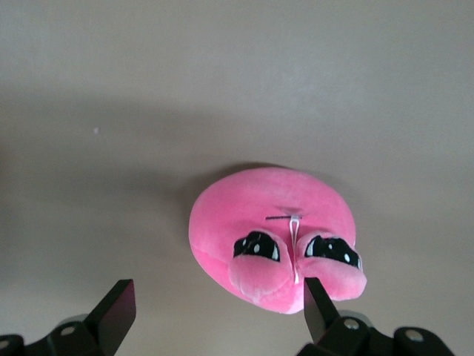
Which side of the fingers is the toy on, and how far over? No need to be exact.
Answer:
right 4 cm
Estimate how far from the lens the toy is. No need to be exact.
Answer:
~25 cm
